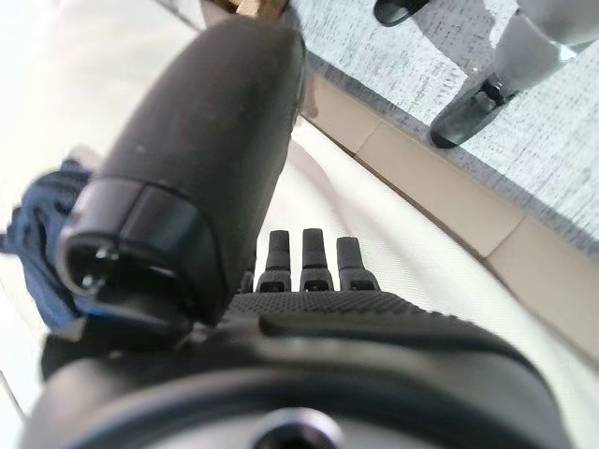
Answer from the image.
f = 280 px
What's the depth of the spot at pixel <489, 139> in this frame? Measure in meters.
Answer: 0.618
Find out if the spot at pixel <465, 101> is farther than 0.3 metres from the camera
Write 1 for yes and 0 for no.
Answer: 1
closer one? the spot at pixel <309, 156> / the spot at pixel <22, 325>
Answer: spot at pixel <309, 156>
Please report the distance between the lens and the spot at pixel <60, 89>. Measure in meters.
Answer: 0.410
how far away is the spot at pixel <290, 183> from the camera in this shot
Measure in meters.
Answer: 0.332
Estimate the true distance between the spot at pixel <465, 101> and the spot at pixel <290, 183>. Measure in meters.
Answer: 0.499
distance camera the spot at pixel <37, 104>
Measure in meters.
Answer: 0.425
